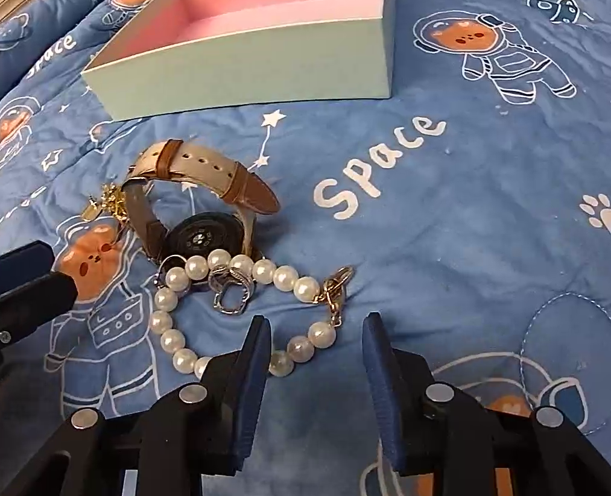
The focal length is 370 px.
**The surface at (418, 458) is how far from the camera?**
Around 6.4 centimeters

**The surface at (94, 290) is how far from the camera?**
Around 15.7 centimeters

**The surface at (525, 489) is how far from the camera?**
Around 5.4 centimeters

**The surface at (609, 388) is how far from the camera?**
Around 9.2 centimeters

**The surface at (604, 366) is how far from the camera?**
Around 9.6 centimeters

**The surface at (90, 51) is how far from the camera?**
Around 30.4 centimeters

